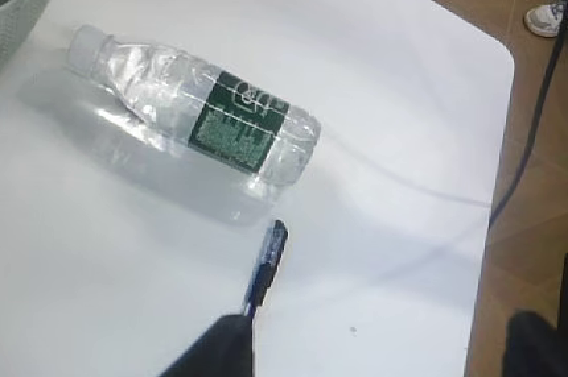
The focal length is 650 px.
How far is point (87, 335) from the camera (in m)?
0.40
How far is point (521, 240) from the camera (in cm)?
184.1
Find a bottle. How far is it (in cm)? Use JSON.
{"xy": [189, 99], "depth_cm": 46.1}
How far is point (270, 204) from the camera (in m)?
0.50
